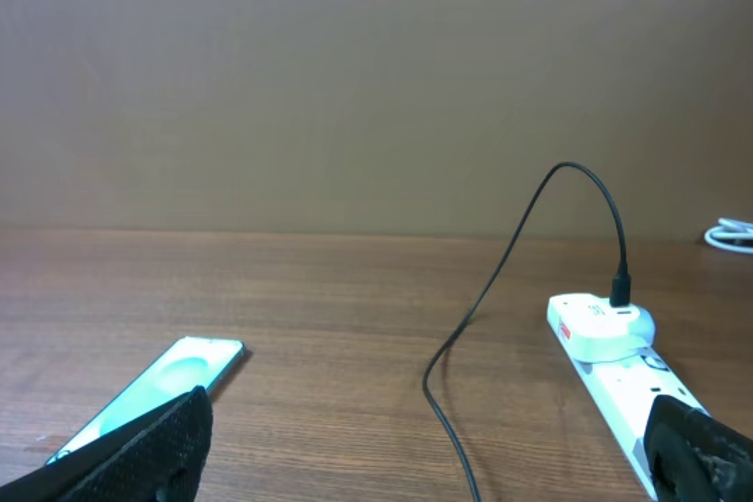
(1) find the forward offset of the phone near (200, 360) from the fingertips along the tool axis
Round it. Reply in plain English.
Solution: Along the tool axis, the phone near (200, 360) sits beyond the tool tip by 24 cm.
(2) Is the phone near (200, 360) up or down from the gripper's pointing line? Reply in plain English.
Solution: In the end effector's frame, the vertical direction toward the phone near (200, 360) is down.
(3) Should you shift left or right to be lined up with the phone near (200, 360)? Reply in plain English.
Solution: Horizontally, the phone near (200, 360) is offset from the gripper to the left.
